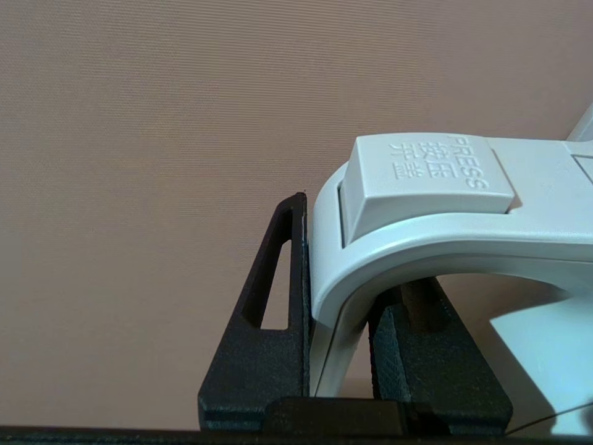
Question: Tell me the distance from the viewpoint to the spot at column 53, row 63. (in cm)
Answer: 39.7 cm

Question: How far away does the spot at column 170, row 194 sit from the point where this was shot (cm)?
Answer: 47.8 cm

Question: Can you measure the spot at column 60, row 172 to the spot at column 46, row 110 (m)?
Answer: 0.068 m

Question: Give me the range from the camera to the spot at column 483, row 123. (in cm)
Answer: 47.8 cm

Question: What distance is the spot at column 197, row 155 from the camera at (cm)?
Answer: 46.0 cm

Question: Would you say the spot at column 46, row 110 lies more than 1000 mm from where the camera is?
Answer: No

